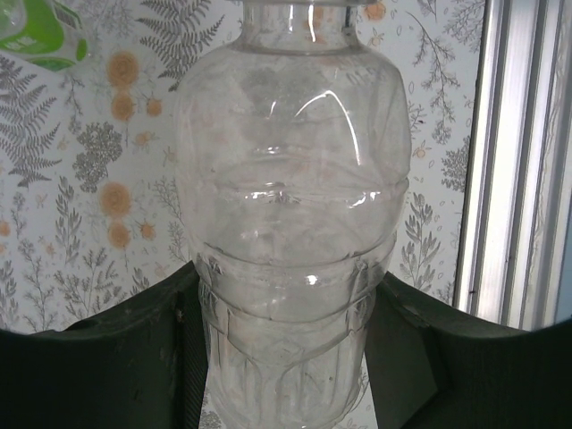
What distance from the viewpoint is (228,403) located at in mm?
123

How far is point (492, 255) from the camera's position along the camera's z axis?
0.341 m

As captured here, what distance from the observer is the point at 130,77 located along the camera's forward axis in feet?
1.279

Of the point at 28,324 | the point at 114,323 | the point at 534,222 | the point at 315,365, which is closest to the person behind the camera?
the point at 114,323

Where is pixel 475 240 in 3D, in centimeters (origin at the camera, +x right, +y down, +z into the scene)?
(19.0, 2.5, 34.3)

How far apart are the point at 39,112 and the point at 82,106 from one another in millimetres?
59

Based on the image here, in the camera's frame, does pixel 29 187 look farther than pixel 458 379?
Yes

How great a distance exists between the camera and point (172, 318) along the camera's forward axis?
88 millimetres

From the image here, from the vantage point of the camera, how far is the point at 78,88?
40.2 centimetres

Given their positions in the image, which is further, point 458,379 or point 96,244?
point 96,244

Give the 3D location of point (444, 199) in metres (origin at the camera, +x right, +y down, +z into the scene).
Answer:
(0.160, -0.015, 0.344)

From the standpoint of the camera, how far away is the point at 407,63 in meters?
0.338

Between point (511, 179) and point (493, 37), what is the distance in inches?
5.28

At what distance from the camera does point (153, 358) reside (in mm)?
77

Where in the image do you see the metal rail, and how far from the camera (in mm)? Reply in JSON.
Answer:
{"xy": [509, 160], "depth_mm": 331}

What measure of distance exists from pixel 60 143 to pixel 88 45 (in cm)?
11.9

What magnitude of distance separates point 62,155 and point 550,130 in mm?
521

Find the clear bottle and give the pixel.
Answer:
(294, 222)

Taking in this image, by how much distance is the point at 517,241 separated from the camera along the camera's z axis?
33.6cm
